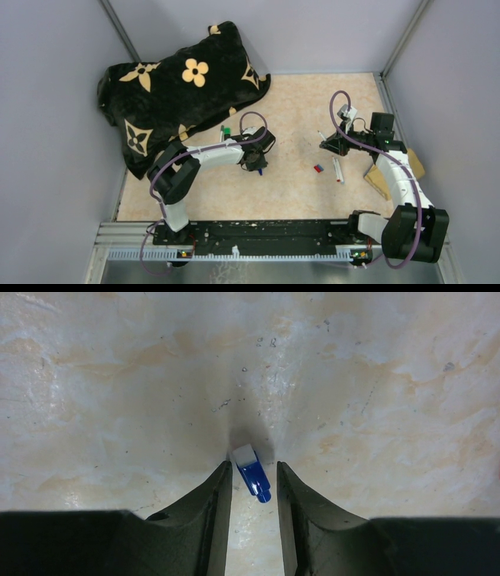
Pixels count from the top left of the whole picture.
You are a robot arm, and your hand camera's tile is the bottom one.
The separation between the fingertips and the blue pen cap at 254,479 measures 0.7 cm.
